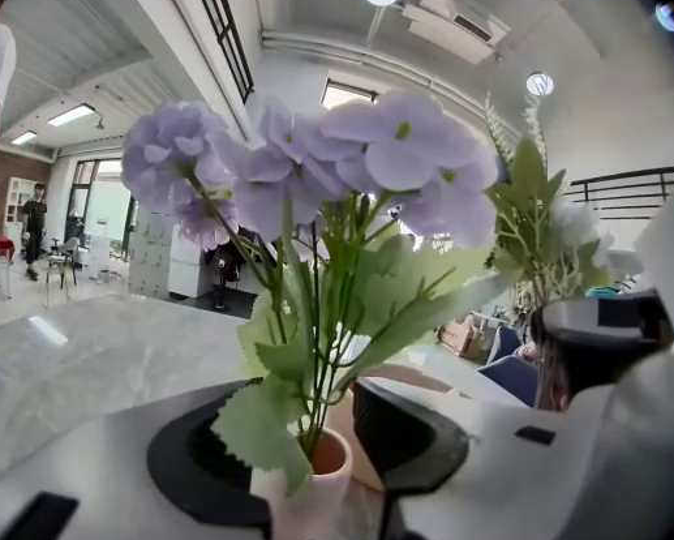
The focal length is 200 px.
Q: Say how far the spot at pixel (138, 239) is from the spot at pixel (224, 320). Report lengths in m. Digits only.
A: 3.289
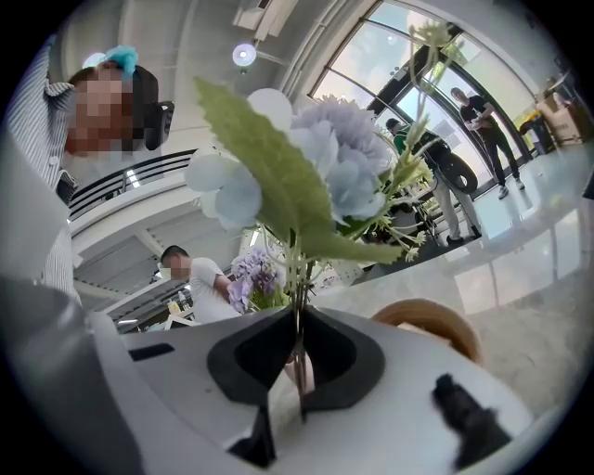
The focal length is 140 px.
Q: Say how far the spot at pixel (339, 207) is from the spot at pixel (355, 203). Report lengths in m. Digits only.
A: 0.012
